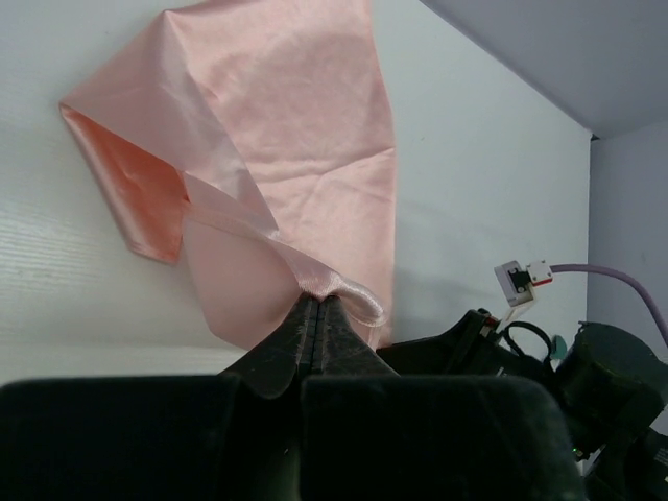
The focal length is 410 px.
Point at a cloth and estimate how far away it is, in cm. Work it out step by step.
Location: (282, 174)
Edges: (96, 175), (394, 172)
Size in pixels = √((394 − 96)² + (175 − 172)²) = 298 px
Physical size ≈ 30.7 cm
Distance from the camera = focal length × physical size / size in pixels = 410 × 30.7 / 298 = 42.2 cm
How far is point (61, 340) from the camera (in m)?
0.30
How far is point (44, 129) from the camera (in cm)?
30.3
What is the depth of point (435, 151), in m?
0.55
